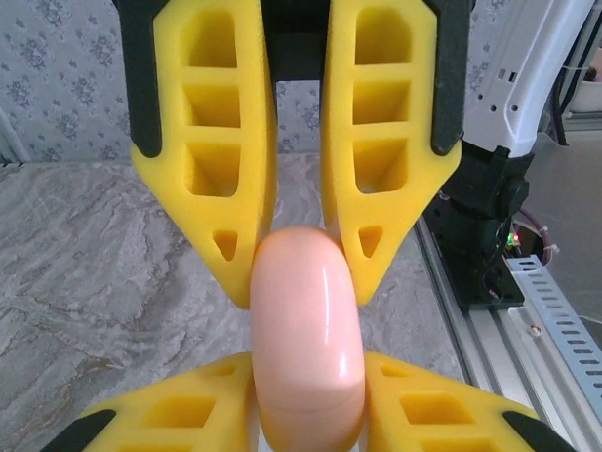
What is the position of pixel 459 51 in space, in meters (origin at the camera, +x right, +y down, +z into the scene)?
(0.030, -0.033, 0.072)

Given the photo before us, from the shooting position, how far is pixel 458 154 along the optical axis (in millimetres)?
76

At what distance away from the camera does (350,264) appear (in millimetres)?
78

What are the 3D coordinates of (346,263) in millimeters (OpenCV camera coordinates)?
(9, 7, 77)

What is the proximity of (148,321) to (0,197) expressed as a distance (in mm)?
393

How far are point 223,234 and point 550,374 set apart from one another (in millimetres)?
393

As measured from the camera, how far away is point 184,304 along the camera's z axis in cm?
42.8

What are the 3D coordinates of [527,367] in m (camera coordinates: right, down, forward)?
(0.214, 0.134, 0.356)

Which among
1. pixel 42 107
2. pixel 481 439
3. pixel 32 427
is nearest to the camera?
pixel 481 439

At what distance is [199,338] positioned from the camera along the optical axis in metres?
0.39

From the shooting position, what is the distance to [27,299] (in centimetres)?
43.9

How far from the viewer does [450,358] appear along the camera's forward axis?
14.39 inches

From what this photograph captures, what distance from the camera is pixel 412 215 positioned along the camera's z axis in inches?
3.01

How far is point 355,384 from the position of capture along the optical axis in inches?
2.40

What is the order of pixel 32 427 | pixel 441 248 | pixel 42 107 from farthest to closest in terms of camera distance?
pixel 42 107
pixel 441 248
pixel 32 427

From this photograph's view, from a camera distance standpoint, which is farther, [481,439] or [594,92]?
[594,92]

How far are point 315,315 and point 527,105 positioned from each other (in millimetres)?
359

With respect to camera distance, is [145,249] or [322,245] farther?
[145,249]

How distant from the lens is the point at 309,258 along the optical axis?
0.229 feet

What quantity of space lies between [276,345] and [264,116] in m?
0.04

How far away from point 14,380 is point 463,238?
492mm

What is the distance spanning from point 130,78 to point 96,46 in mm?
690
